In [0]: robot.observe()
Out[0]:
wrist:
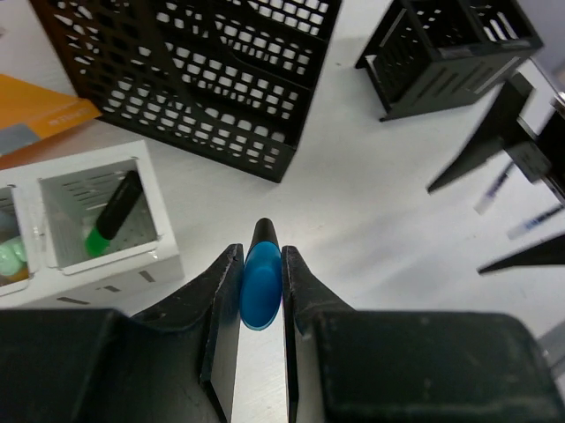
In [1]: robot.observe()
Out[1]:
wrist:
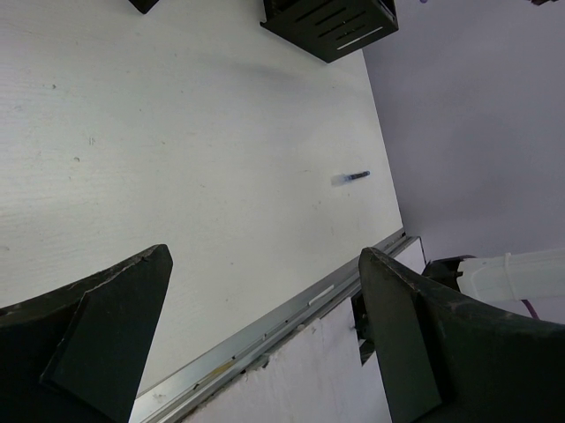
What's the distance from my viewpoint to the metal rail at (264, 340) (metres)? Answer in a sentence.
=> The distance between the lens and the metal rail at (264, 340) is 0.397 m.
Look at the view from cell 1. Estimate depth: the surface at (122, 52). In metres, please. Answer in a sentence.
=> The estimated depth of the surface at (122, 52) from the camera is 0.305 m.
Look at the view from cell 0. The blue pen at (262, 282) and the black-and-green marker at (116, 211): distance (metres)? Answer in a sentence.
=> Going straight from the blue pen at (262, 282) to the black-and-green marker at (116, 211) covers 0.240 m.
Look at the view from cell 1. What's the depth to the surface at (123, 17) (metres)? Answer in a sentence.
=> From where the picture was taken, the surface at (123, 17) is about 0.310 m away.
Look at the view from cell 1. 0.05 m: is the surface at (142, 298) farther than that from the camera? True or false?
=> true
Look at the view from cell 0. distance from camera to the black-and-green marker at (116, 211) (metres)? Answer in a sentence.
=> The camera's distance to the black-and-green marker at (116, 211) comes out to 0.311 m.
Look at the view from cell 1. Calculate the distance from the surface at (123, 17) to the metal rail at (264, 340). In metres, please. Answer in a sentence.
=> As the crow flies, the surface at (123, 17) to the metal rail at (264, 340) is 0.356 m.
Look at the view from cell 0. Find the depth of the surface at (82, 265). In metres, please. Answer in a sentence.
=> The z-distance from the camera to the surface at (82, 265) is 0.255 m.
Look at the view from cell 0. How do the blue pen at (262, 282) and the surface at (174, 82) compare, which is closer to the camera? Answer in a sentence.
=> Between the blue pen at (262, 282) and the surface at (174, 82), the one that comes first in depth is the blue pen at (262, 282).
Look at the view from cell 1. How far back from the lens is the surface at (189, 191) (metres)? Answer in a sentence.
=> The camera's distance to the surface at (189, 191) comes out to 0.339 m.
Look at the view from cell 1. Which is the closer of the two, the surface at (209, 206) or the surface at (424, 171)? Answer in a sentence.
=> Looking at the surface at (209, 206) and the surface at (424, 171), what sits nearer the lens is the surface at (209, 206).
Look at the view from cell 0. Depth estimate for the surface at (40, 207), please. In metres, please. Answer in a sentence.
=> In camera coordinates, the surface at (40, 207) has a depth of 0.261 m.
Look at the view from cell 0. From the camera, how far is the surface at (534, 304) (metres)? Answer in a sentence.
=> The camera's distance to the surface at (534, 304) comes out to 0.475 m.
